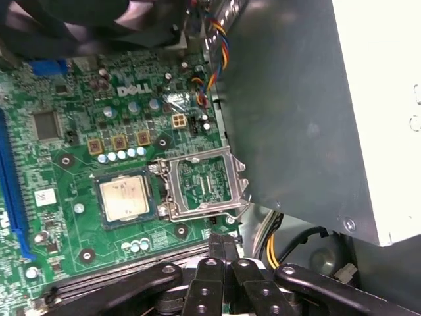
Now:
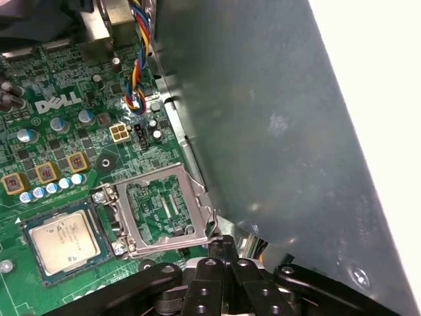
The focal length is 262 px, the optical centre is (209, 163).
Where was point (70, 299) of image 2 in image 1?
[119, 244]
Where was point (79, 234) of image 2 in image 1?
[136, 193]
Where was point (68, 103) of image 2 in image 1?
[142, 91]
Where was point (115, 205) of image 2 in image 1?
[166, 176]
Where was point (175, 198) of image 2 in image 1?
[210, 179]
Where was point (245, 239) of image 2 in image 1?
[259, 223]
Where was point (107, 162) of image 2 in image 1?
[163, 142]
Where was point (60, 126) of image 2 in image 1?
[136, 109]
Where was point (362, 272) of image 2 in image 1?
[351, 221]
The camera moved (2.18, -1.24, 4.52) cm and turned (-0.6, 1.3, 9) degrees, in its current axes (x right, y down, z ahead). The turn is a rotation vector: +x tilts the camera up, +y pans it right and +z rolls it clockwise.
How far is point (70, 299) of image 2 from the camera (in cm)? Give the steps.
In image 1: (119, 244)
Lens distortion: small
Without the rotation = (119, 244) rotated by (0.6, -1.3, -9) degrees = (126, 255)
Shift in x = 126 - 70 = 56 px
Pixels from centre = 126 - 209 = -83 px
Depth = (focal length * move right - pixels from centre * move ahead) / shift = (262 * 2.18 - (-83) * 4.52) / 56 = (571.16 - (-375.16)) / 56 = 946.32 / 56 = 16.9 cm
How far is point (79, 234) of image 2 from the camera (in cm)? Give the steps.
In image 1: (136, 193)
Lens distortion: small
Without the rotation = (136, 193) rotated by (0.6, -1.3, -9) degrees = (135, 202)
Shift in x = 135 - 79 = 56 px
Pixels from centre = 135 - 209 = -74 px
Depth = (focal length * move right - pixels from centre * move ahead) / shift = (262 * 2.18 - (-74) * 4.52) / 56 = (571.16 - (-334.48)) / 56 = 905.64 / 56 = 16.2 cm
